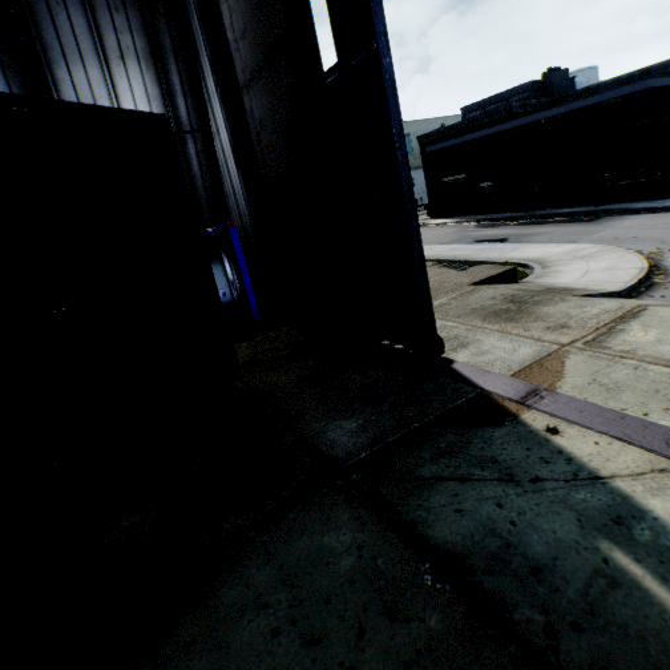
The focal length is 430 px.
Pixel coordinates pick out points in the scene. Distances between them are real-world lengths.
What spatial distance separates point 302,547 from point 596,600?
7.96ft

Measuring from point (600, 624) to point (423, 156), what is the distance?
3701cm

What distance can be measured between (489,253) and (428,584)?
638 inches

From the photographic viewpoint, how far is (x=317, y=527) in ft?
14.5

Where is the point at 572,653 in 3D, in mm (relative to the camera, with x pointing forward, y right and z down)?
(2861, 1531, 2024)

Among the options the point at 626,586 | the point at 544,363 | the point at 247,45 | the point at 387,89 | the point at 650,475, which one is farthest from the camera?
the point at 247,45

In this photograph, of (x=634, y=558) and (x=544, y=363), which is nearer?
(x=634, y=558)

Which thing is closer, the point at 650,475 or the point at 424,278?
the point at 650,475

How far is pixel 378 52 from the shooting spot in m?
5.75

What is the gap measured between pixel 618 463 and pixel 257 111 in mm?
9814

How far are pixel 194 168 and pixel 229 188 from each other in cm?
154

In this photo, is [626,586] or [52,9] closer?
[626,586]

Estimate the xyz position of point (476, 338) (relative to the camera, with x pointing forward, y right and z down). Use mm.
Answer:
(8017, 2710, 34)

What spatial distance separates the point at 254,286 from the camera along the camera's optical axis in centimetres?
1468

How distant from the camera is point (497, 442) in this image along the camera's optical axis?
501 centimetres

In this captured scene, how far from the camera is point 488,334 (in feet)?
26.5

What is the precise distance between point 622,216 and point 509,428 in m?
20.7

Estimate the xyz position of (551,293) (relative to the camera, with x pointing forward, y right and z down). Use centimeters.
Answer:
(978, 511, -102)

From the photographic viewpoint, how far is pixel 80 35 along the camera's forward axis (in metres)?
11.2

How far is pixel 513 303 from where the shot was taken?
9391mm

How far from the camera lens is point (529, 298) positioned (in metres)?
9.50

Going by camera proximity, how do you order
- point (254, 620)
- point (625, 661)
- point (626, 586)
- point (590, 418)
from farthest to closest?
point (590, 418), point (254, 620), point (626, 586), point (625, 661)

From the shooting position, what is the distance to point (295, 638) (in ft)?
11.2
